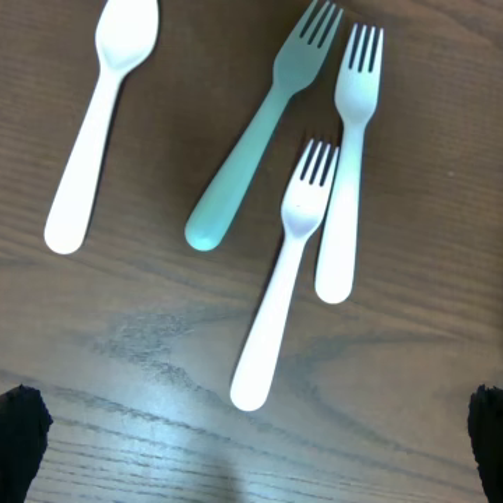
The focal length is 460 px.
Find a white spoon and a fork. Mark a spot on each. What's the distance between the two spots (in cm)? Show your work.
White spoon: pixel (133, 42), depth ~ 25.7 cm
Fork: pixel (303, 204), depth ~ 26.6 cm
Gap across the image ~ 13.4 cm
Depth gap = 26.6 - 25.7 = 0.9 cm
Total distance = sqrt(gap across the image**2 + depth gap**2) = sqrt(13.4**2 + 0.9**2) = 13.4 cm
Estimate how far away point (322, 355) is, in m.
0.272
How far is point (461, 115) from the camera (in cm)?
27.8
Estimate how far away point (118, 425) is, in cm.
26.4
